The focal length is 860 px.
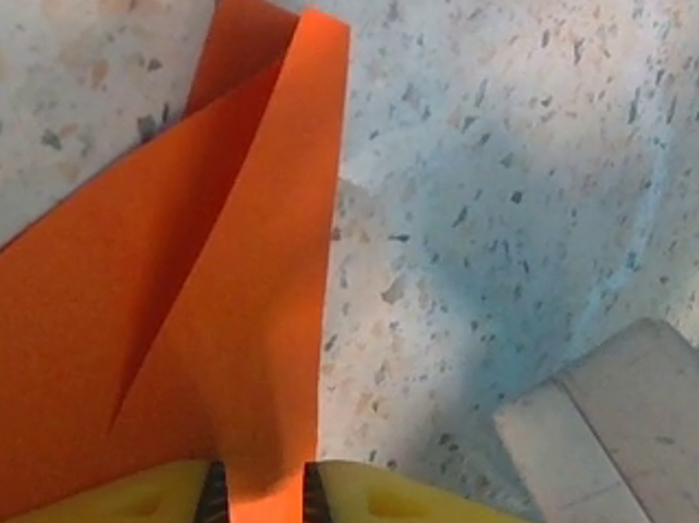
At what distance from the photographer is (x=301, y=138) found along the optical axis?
0.286 ft

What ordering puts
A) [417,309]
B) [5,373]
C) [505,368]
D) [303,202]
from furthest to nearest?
[505,368] > [417,309] > [303,202] > [5,373]

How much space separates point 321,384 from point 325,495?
0.079ft

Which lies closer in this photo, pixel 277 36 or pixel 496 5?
pixel 277 36

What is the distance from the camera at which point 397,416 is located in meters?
0.12

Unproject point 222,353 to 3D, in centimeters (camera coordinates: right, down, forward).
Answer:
(-1.3, 0.9, 8.8)

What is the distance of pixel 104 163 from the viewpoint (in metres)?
0.07

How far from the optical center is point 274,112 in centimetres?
8.3

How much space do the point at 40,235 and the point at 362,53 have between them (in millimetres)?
41

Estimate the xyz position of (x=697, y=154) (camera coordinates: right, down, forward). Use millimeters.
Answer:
(68, -22, 175)

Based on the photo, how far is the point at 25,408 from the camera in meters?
0.07

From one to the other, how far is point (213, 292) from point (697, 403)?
0.05 m

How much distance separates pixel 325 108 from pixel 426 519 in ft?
0.13

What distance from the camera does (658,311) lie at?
0.19 meters

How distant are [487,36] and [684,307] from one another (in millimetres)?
112

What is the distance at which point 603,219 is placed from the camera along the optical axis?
15.2cm

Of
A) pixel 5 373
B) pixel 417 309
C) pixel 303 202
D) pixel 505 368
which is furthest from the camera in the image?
pixel 505 368

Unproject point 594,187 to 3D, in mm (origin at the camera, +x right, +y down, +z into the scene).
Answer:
(40, -13, 145)

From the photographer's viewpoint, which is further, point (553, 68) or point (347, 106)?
point (553, 68)

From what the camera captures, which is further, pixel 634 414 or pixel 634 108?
pixel 634 108

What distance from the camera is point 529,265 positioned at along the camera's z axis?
0.14 meters

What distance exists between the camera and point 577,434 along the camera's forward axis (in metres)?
0.10

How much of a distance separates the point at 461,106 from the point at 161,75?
4.7cm
